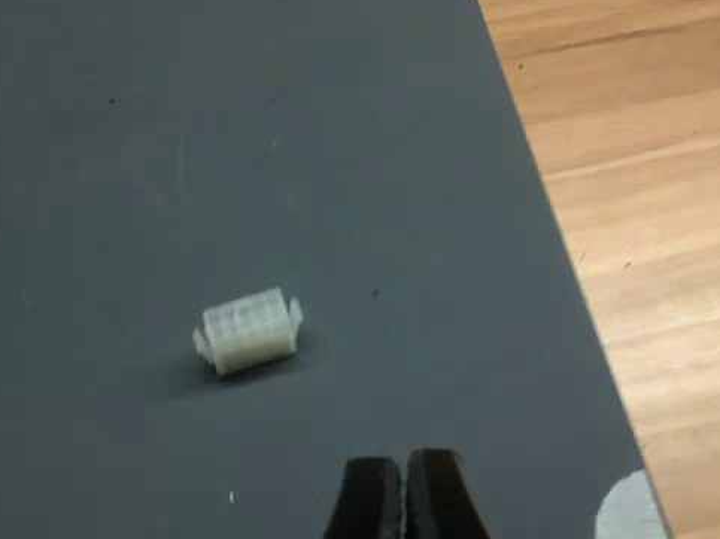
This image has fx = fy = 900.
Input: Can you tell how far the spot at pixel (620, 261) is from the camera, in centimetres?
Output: around 28.2 cm
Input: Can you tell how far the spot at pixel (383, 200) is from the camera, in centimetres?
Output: around 28.7 cm
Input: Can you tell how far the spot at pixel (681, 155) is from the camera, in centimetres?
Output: around 29.9 cm
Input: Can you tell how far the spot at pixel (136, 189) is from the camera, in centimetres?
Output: around 28.5 cm
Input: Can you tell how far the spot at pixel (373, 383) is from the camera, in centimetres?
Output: around 26.2 cm
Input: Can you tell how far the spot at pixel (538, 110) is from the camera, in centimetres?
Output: around 30.4 cm
